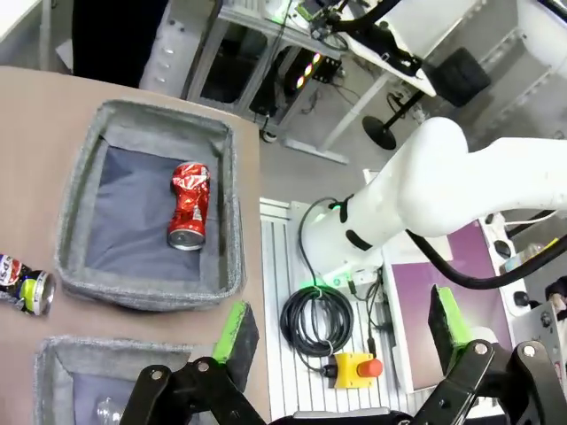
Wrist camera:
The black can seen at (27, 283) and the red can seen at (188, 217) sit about 22.6 cm from each other.
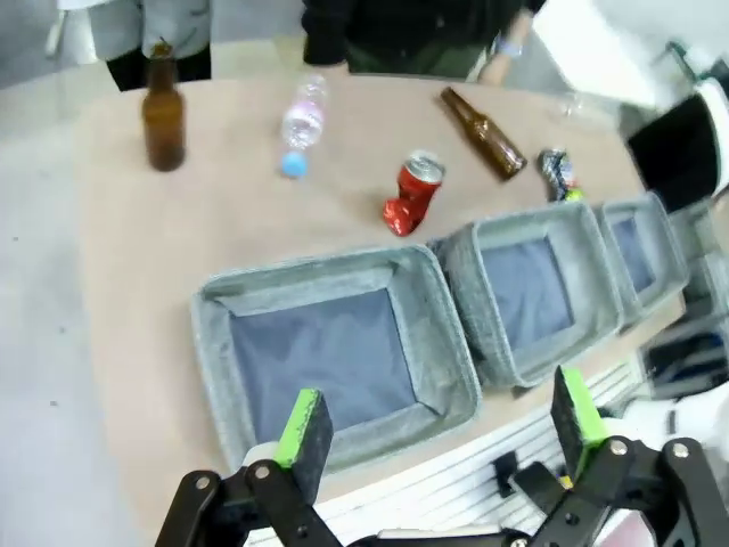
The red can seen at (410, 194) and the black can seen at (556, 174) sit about 38.2 cm from each other.
